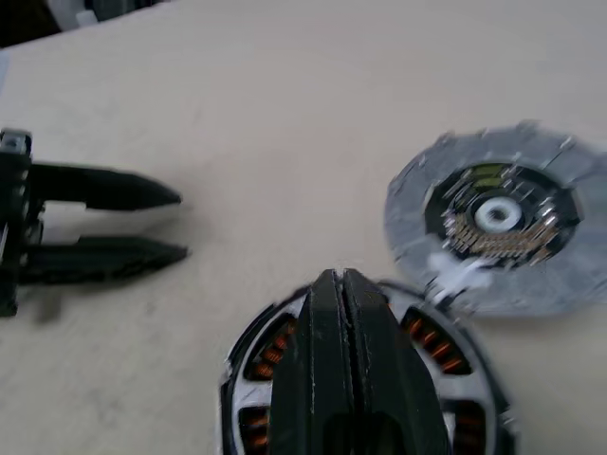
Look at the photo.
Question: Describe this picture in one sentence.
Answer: A dark two-fingered gripper reaches over a round metal part with copper-coloured windings, with a grey disc holding a circuit board nearby and another pair of dark gripper fingers at the left, all over a pale surface.

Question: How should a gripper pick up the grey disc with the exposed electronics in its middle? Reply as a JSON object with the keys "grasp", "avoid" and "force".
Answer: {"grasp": "the outer rim of the disc", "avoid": "the exposed circuit board in the centre", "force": "gentle"}

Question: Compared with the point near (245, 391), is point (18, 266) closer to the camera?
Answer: no

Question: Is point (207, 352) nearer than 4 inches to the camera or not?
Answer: no

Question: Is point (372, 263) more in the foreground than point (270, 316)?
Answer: no

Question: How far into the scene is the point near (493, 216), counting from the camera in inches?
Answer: 6.0

